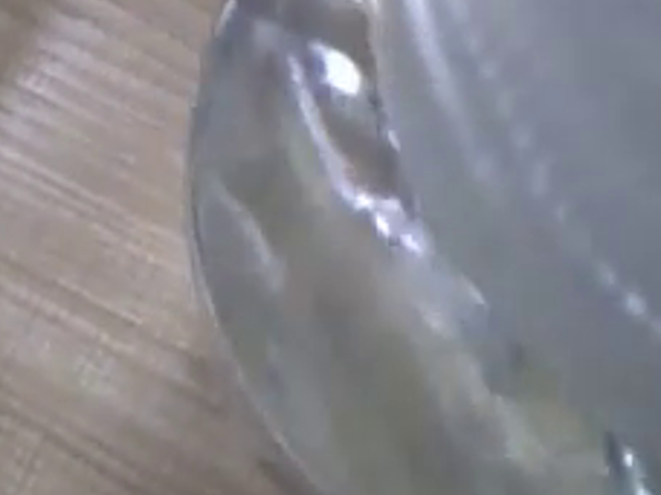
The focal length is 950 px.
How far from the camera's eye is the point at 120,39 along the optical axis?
217 millimetres

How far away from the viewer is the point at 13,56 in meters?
0.213

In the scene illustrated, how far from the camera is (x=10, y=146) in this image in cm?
20.8

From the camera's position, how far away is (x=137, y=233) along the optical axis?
20.8 centimetres

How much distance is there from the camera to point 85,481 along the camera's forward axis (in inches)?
7.67

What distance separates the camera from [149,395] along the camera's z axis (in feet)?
0.657

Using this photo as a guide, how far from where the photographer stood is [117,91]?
0.215 m
